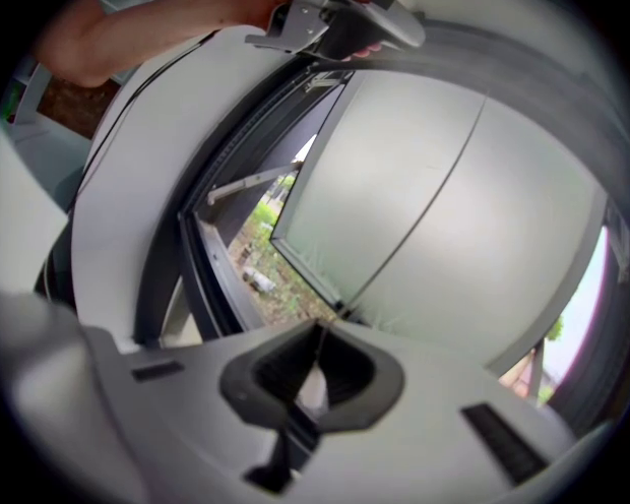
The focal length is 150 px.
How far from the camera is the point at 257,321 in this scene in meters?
0.235

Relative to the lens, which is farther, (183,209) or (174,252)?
(174,252)

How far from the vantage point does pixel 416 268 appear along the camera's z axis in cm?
32.5

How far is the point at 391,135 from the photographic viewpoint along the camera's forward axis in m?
0.320

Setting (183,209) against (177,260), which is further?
(177,260)

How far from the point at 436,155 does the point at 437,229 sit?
17.7 centimetres

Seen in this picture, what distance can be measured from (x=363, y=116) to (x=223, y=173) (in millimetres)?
433

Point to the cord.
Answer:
(418,223)

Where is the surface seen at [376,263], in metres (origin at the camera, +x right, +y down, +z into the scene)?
(0.160, 0.031, 0.382)

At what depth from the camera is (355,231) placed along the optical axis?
0.413 m

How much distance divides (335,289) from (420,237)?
0.272 meters

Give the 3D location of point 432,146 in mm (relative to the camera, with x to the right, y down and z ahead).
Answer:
(284, -251, 267)

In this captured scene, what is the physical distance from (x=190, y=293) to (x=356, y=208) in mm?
427

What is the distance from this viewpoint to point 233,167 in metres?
0.328

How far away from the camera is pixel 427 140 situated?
271 mm

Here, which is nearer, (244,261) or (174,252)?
(174,252)

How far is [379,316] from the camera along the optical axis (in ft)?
1.237

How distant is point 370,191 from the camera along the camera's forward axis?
1.237 ft
